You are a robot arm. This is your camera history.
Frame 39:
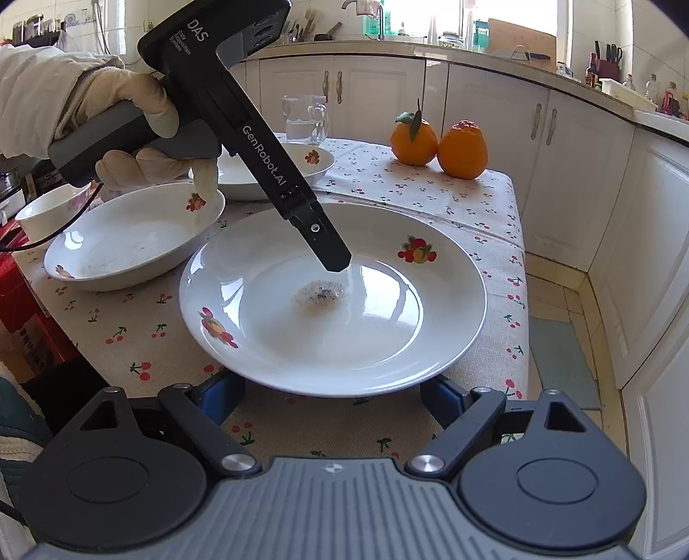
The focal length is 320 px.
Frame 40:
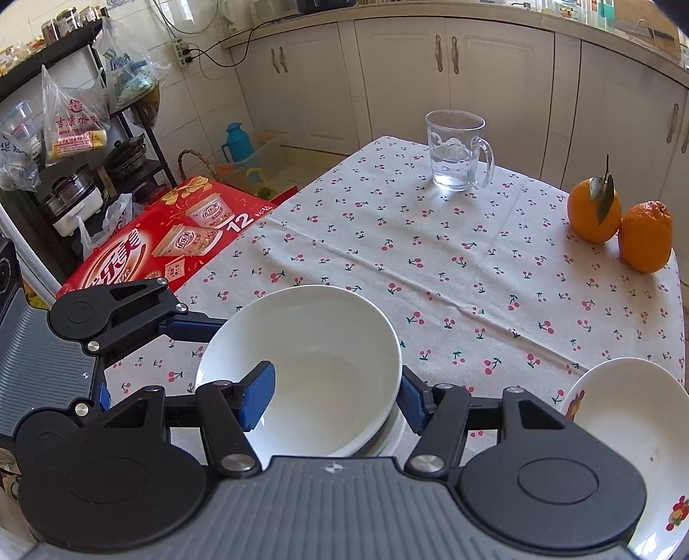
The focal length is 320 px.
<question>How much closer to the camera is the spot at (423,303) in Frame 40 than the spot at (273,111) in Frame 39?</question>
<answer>0.999 m.</answer>
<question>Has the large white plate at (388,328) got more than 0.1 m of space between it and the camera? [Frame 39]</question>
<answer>Yes.</answer>
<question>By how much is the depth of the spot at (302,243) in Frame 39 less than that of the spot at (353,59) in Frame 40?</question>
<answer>0.833 m.</answer>
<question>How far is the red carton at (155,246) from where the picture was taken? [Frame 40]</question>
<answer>0.500 m.</answer>
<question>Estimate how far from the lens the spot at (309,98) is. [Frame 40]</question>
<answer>1.350 m.</answer>
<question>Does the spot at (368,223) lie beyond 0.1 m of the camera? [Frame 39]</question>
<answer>Yes.</answer>
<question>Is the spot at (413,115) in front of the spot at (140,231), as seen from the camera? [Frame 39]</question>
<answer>No.</answer>
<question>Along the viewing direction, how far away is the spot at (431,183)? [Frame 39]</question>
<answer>0.418 m.</answer>
